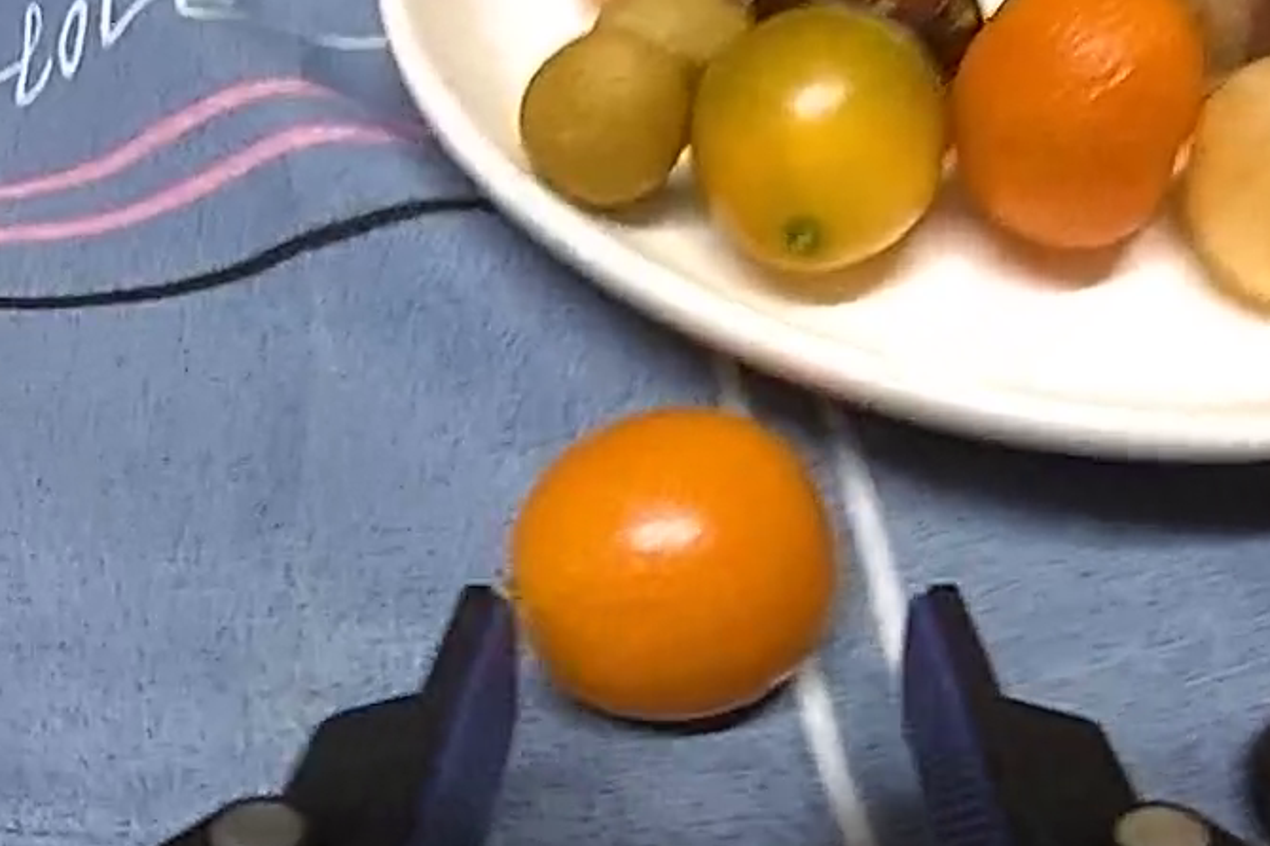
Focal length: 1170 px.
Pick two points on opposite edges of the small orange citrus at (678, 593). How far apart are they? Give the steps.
True size ≈ 3.7 cm
Edge pixels: (634, 413), (710, 721)
Apparent size = √((710 - 634)² + (721 - 413)²) = 317 px
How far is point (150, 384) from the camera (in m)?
0.176
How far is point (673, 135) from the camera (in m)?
0.171
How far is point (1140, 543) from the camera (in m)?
0.154
